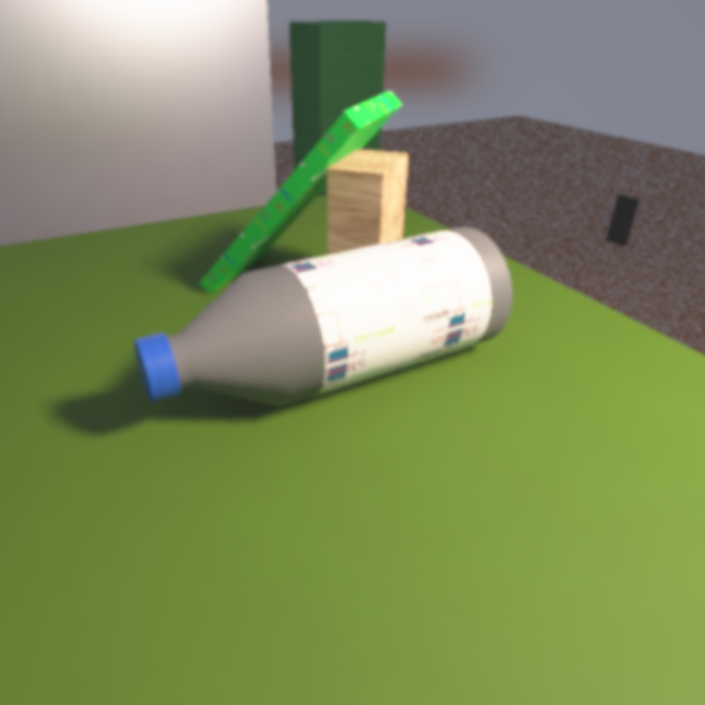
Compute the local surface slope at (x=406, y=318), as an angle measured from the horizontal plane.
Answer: 72°
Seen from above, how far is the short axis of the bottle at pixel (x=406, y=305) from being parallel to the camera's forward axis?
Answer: 31°
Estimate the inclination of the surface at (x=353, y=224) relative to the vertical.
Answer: 0°
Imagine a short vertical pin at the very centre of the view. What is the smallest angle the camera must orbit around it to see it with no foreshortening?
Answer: 32°
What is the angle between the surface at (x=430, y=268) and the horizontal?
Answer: 35°
